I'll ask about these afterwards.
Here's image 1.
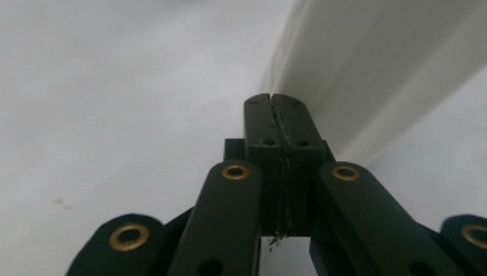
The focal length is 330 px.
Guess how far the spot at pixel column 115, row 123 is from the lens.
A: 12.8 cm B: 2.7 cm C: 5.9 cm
A
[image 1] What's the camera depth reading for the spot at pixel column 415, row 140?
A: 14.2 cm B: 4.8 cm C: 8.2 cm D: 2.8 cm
A
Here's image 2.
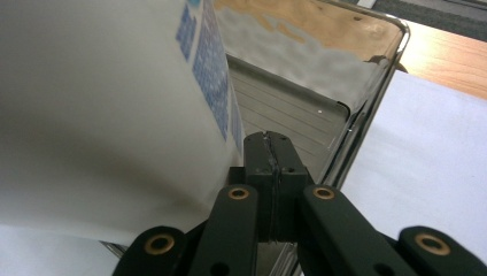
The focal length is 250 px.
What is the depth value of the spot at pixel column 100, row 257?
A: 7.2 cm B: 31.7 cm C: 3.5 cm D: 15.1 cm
D
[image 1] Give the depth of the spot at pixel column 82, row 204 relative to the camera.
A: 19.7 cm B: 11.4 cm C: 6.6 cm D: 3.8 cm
B
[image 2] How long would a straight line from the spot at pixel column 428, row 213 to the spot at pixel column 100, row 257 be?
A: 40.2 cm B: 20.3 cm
B
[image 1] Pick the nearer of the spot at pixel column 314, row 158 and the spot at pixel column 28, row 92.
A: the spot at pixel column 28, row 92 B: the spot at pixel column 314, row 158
B
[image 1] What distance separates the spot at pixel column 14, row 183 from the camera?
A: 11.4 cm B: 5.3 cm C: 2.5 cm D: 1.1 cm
A
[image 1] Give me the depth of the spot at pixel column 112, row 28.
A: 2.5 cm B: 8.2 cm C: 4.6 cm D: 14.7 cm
D
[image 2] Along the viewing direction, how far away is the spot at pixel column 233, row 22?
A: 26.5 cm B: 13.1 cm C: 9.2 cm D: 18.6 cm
D
